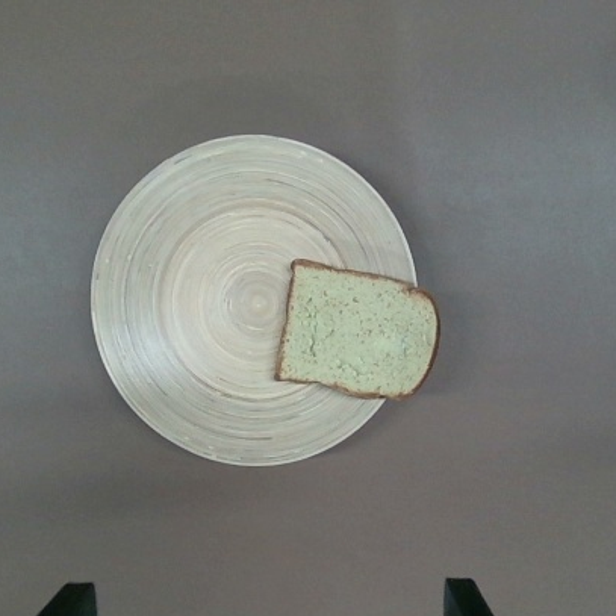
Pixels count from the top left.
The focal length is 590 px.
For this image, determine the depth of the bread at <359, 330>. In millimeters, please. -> 528 mm
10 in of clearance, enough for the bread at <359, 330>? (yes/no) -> Yes
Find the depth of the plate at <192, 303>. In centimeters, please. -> 56.6 cm
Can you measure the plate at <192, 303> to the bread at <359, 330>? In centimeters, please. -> 16.4 cm
